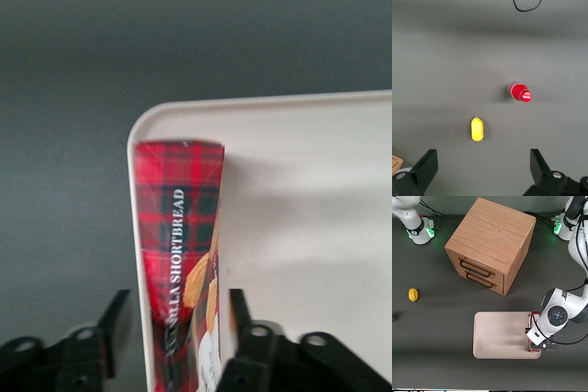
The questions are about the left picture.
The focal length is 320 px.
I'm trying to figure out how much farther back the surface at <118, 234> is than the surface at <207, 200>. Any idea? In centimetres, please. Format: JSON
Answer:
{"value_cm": 10.7}
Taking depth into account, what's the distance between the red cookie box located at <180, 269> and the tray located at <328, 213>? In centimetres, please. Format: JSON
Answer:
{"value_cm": 15.6}
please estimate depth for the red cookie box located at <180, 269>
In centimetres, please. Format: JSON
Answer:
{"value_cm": 13.6}
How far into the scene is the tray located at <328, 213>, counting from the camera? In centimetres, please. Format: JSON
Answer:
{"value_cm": 24.4}
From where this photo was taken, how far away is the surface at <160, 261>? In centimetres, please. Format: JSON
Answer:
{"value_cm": 13.7}
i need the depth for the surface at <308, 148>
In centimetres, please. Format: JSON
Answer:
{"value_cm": 24.2}
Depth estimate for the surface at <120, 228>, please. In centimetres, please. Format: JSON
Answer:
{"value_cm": 24.4}
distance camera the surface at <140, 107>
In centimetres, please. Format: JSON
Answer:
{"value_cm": 24.1}
